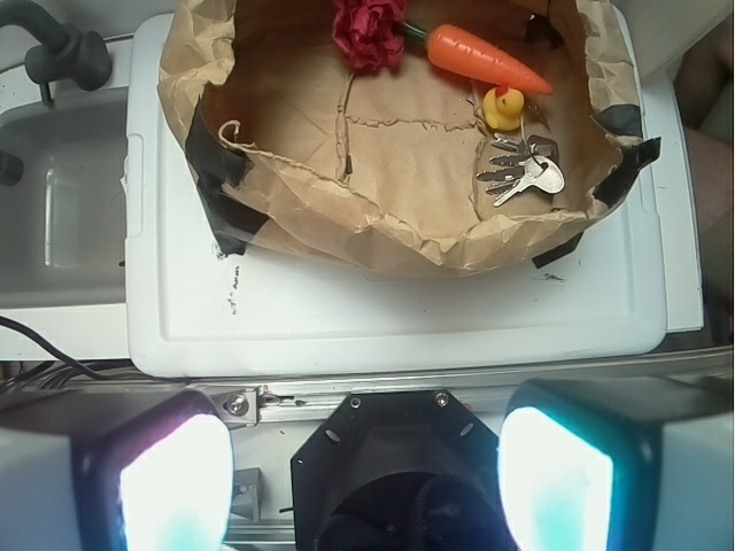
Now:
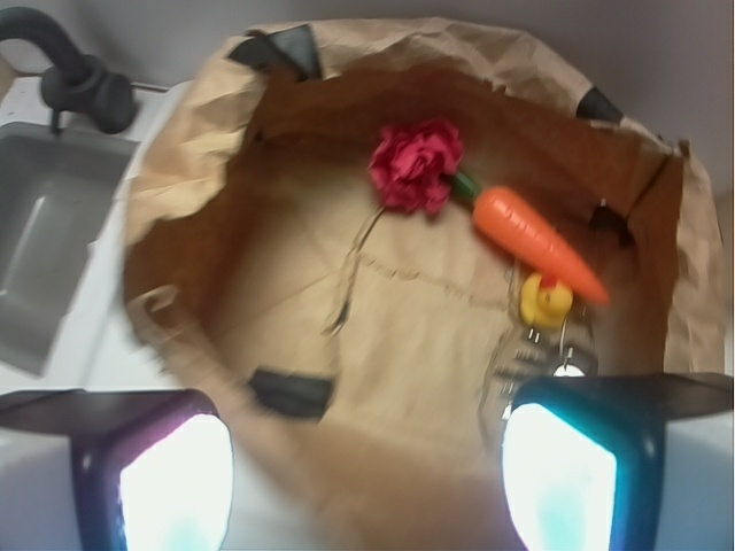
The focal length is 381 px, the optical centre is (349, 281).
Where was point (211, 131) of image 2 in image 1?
[211, 24]
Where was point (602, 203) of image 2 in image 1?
[531, 17]
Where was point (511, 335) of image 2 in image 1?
[484, 144]
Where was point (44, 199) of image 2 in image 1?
[52, 172]
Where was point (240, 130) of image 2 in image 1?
[231, 18]
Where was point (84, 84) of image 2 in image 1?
[64, 50]
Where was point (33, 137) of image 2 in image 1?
[30, 115]
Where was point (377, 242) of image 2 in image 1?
[357, 103]
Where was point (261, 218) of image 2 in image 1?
[256, 111]
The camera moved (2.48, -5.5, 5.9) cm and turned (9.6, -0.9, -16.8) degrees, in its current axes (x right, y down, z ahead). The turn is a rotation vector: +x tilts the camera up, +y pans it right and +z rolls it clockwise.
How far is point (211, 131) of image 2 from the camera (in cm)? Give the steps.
Match in image 1: (211, 24)
Lens distortion: too large to triangulate
Depth ~ 15.1 cm
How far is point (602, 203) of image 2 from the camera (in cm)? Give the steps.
Match in image 1: (531, 17)
Lens distortion: too large to triangulate
Depth ~ 23.7 cm
